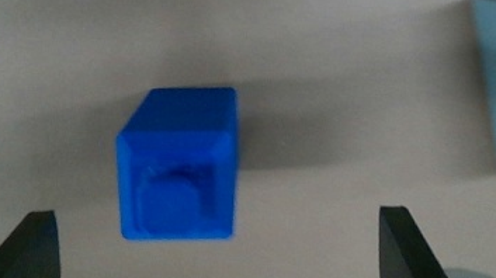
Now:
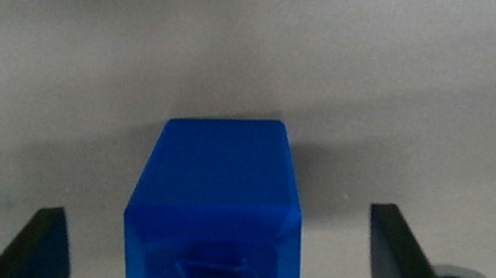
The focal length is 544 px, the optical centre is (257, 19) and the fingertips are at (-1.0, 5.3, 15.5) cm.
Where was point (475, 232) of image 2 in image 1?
[382, 168]
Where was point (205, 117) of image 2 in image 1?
[178, 86]
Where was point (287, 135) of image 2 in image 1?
[236, 96]
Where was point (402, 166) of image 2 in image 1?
[325, 120]
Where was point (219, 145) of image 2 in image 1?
[185, 102]
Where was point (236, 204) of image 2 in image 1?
[189, 130]
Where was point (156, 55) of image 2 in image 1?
[140, 42]
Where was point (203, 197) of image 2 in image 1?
[167, 127]
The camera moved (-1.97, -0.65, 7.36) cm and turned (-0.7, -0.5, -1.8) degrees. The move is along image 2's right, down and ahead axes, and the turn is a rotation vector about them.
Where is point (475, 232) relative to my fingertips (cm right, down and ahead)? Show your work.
In image 1: (382, 168)
Lens distortion: small
With the camera's turn undone = (382, 168) rotated by (0.7, 0.5, 1.8) degrees = (382, 165)
Parallax in x = 382 − 475 = -93 px
Pixels from centre = 382 − 257 = 125 px
Depth = (focal length × move right − pixels from centre × move ahead) / parallax = (544 × (-1.97) − 125 × 7.36) / (-93) = (-1071.68 − 920) / (-93) = -1991.68 / (-93) = 21.4 cm
Right of the camera ≈ 8.7 cm
Down from the camera ≈ 8.5 cm
Offset = (right, down, depth) − fingertips = (8.7, 8.5, 21.4) − (-1.0, 5.3, 15.5) = (9.7, 3.2, 5.9) cm
Between the fingers? no
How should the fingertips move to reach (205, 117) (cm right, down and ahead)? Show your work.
In image 1: (178, 86)
Lens distortion: small
With the camera's turn undone = (178, 86) rotated by (0.7, 0.5, 1.8) degrees = (181, 77)
Parallax in y = 77 − 117 = -40 px
Pixels from centre = 77 − 19 = 58 px
Depth = (focal length × move down − pixels from centre × move ahead) / parallax = (544 × (-0.65) − 58 × 7.36) / (-40) = (-353.6 − 426.88) / (-40) = -780.48 / (-40) = 19.5 cm
Right of the camera = (x − centre x) × depth / focal length = (205 − 257) × 19.5 / 544 = -1.9 cm
Down from the camera = (y − centre y) × depth / focal length = (117 − 19) × 19.5 / 544 = 3.5 cm
Offset = (right, down, depth) − fingertips = (-1.9, 3.5, 19.5) − (-1.0, 5.3, 15.5) = (-0.9, -1.8, 4.0) cm
Between the fingers? no
